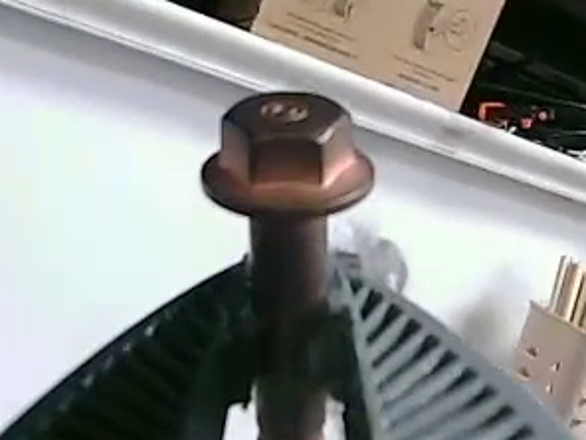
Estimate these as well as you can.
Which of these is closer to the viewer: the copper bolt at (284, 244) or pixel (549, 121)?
the copper bolt at (284, 244)
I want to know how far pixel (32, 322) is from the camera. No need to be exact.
20 inches
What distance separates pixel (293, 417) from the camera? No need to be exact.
5 inches
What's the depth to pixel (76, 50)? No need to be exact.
18 inches
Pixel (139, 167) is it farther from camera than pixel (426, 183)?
no
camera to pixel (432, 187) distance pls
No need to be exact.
24 inches
